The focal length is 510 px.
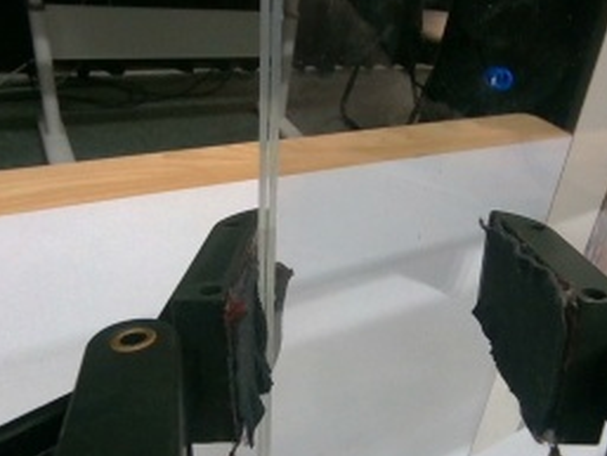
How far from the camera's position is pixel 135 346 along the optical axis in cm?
7.0

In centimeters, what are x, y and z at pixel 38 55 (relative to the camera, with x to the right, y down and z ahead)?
(-72.7, -47.6, 144.7)

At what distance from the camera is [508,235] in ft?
0.308

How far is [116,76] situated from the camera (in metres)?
2.057

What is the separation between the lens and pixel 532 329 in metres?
0.082

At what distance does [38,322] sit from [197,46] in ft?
5.145

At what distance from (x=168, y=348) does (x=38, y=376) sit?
18.2cm

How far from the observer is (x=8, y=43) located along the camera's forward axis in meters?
1.731

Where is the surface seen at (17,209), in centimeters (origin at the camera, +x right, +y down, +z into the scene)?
(-18.2, -1.2, 33.5)

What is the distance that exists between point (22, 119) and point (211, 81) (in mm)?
772

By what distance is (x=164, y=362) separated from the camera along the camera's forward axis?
0.219ft

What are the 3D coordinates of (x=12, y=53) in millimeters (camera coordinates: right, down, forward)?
(-966, -583, 1752)

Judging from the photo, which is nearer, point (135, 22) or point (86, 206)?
point (86, 206)

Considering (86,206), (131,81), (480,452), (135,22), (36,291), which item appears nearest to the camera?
(480,452)

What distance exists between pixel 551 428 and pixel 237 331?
0.050m

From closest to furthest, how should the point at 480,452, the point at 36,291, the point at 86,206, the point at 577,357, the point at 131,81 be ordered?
the point at 577,357
the point at 480,452
the point at 36,291
the point at 86,206
the point at 131,81

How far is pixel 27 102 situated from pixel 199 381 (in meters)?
1.970

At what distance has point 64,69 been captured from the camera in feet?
6.261

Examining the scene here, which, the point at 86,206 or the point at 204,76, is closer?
the point at 86,206

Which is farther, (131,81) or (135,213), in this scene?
(131,81)

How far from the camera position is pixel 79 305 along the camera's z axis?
0.253 meters

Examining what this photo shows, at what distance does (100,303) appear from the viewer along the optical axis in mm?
257

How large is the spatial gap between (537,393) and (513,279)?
2.0 cm
